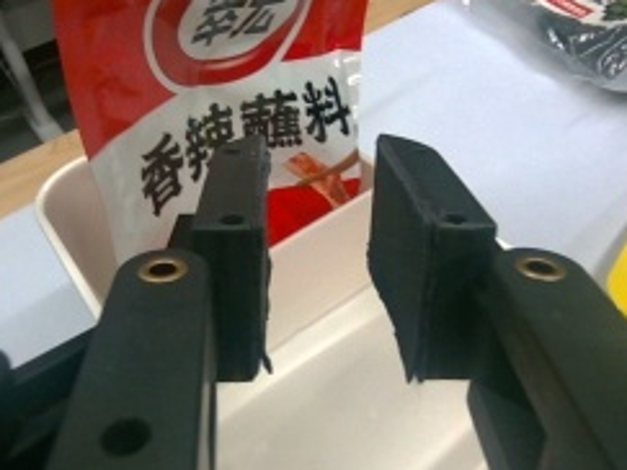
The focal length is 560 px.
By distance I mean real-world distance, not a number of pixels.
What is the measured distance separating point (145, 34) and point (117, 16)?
1.5 centimetres

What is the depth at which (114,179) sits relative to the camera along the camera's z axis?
170 mm

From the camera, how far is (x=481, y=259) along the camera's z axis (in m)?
0.084

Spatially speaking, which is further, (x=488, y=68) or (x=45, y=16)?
(x=45, y=16)

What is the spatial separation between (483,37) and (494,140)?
0.483 ft

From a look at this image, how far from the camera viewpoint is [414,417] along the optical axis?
228 millimetres

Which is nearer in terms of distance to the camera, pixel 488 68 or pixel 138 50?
pixel 138 50

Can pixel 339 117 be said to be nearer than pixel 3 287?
Yes

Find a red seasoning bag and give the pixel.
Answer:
(230, 42)

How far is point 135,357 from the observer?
0.061 metres

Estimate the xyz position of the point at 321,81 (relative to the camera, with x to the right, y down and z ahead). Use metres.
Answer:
(0.003, -0.067, 0.241)

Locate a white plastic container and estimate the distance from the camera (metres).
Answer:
[60,210], 0.206 metres

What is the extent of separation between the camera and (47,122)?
1.592 meters

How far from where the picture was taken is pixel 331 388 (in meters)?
0.238

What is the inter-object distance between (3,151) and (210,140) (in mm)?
1620

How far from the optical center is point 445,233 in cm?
8.2

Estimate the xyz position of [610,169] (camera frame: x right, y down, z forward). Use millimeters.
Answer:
(172, -39, 331)

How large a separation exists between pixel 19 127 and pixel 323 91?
170.4cm

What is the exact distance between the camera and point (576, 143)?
1.150 ft
